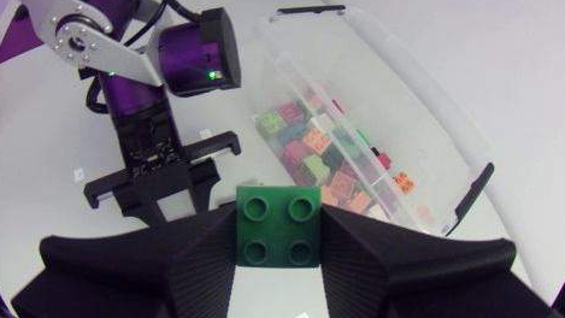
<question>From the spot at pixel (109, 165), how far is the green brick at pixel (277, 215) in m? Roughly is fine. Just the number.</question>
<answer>0.33</answer>
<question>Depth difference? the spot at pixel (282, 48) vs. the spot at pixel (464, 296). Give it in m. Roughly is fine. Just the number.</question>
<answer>0.21</answer>
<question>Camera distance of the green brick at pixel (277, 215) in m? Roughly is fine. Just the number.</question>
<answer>0.10</answer>
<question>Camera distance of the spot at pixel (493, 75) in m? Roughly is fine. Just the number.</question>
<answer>0.39</answer>
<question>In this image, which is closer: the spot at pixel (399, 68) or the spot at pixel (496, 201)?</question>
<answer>spot at pixel (399, 68)</answer>
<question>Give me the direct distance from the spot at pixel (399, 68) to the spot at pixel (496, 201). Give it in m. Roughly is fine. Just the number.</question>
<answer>0.40</answer>
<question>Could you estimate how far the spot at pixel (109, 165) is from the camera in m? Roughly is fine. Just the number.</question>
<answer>0.32</answer>
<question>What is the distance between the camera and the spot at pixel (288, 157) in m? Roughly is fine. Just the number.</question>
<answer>0.36</answer>
